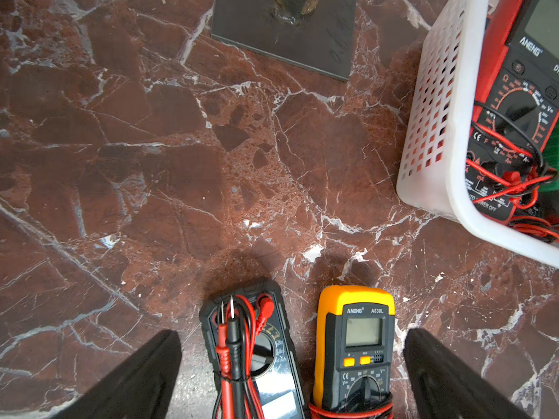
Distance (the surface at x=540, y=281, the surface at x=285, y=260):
36.0 cm.
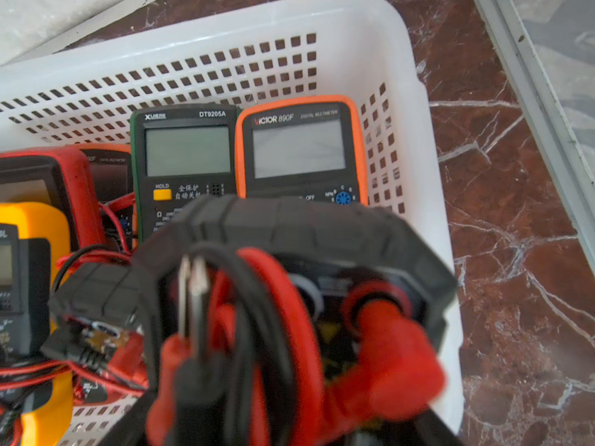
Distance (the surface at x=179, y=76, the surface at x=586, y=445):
43.7 cm.
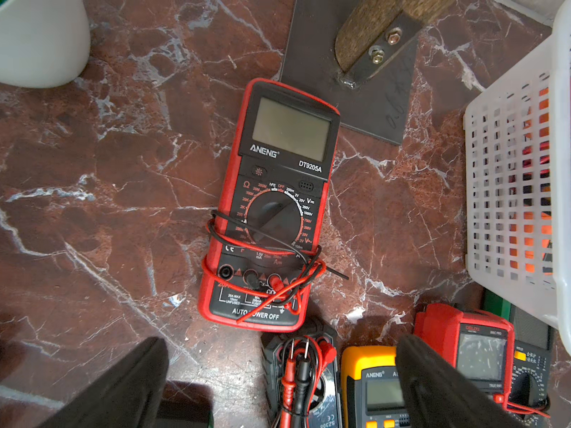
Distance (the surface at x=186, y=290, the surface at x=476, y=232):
30.4 cm.
